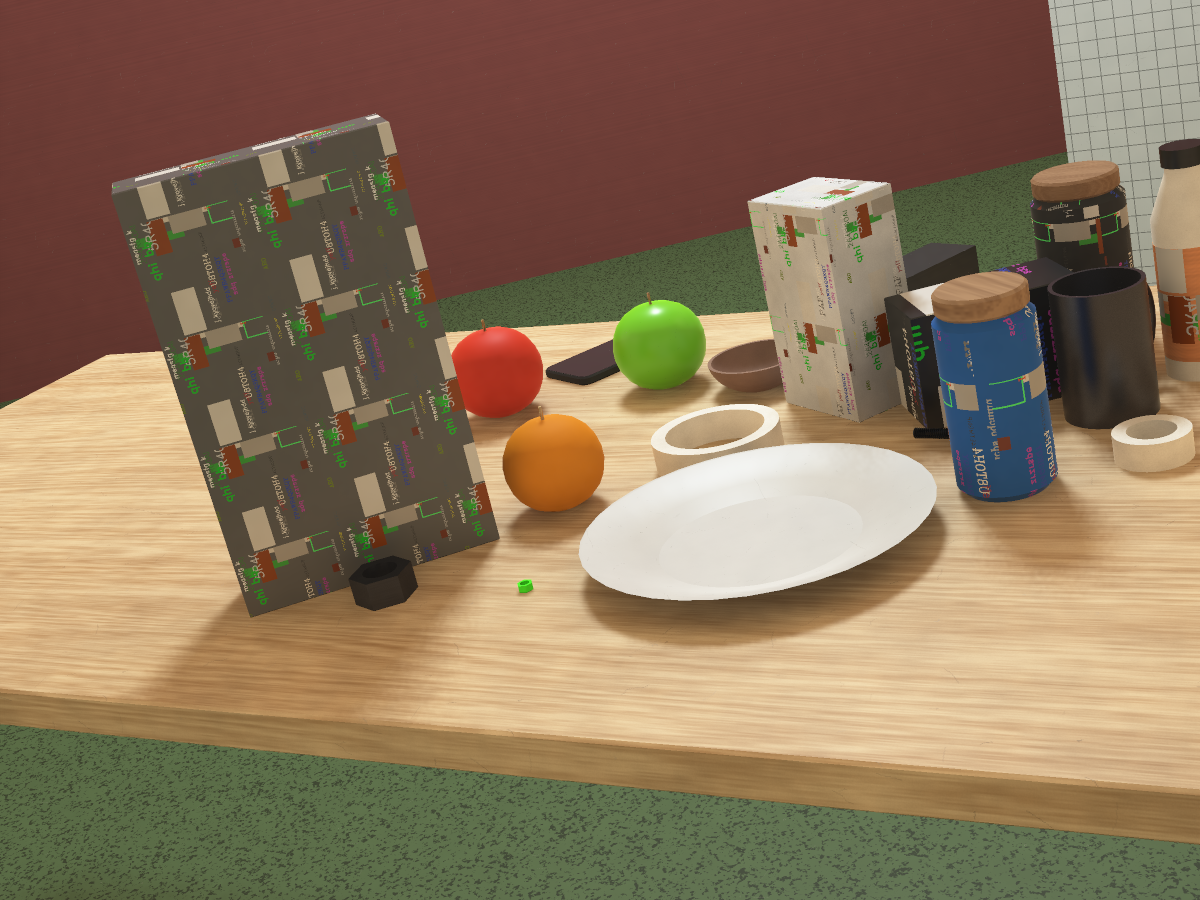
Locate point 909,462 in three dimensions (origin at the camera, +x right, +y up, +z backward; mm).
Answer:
(206, -8, -1098)

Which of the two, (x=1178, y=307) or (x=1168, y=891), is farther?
(x=1168, y=891)

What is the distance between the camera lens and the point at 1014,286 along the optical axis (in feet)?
3.339

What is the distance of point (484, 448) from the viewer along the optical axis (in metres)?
1.384

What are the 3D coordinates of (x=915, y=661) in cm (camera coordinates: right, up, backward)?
(17.1, -11.5, -89.5)

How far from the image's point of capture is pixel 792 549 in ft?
3.457

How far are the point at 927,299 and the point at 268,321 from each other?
0.473 metres

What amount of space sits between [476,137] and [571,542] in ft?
11.101

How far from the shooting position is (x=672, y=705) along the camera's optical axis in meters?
0.909

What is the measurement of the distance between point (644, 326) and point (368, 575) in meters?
0.368

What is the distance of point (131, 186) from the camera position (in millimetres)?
1067

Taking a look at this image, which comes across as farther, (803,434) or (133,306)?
(133,306)

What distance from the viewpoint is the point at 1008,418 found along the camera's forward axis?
3.384ft

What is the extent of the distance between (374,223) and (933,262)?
0.528 m

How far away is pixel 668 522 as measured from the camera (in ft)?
3.709

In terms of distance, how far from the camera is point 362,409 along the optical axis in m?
1.136
